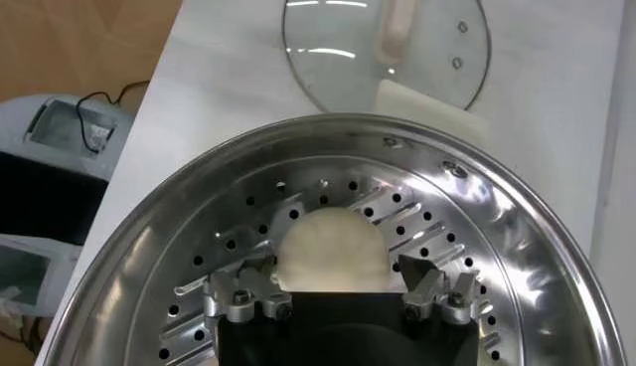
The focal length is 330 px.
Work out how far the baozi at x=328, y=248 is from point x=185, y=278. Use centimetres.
Approximately 10.1 centimetres.
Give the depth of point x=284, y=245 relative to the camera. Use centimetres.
Approximately 23.5 centimetres.
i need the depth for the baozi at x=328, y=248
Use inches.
Approximately 8.7 inches.
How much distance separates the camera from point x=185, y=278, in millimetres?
Approximately 225 millimetres.
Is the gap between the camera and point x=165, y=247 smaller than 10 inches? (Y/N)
Y.
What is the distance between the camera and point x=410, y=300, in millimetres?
Approximately 155 millimetres.
